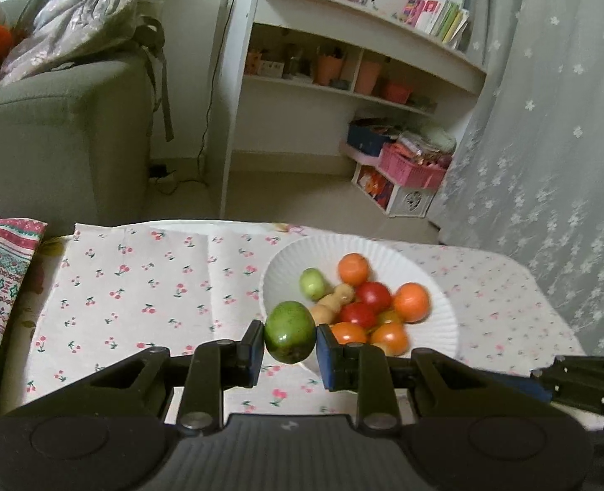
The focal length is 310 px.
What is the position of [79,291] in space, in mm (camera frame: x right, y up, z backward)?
(-236, -47, -267)

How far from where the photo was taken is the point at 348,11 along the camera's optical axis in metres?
0.67

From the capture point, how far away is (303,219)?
3.725 ft

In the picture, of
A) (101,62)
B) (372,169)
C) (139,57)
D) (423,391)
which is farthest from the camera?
(372,169)

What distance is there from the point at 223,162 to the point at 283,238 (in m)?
0.56

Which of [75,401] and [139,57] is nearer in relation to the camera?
[75,401]

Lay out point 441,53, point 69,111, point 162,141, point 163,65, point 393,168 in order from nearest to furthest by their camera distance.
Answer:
1. point 69,111
2. point 163,65
3. point 441,53
4. point 162,141
5. point 393,168

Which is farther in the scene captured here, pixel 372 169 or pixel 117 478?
pixel 372 169

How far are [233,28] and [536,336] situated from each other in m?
1.02

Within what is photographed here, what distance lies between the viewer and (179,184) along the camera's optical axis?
1.12m

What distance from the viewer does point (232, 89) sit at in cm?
75.7

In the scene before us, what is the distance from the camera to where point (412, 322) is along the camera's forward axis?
1.047 feet

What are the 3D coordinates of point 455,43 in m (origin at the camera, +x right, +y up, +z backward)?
(0.686, 0.898, -1.039)

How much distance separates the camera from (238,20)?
0.69 meters

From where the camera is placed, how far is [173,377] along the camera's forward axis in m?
0.09

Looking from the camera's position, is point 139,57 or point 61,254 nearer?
point 61,254

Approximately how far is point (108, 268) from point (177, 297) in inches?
3.68

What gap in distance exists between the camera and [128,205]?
535mm

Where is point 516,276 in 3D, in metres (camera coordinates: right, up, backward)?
(0.417, -0.055, -0.497)

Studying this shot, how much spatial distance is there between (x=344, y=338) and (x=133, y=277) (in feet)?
0.76

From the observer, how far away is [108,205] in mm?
364

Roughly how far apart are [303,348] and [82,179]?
1.081ft

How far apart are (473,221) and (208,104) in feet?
3.55
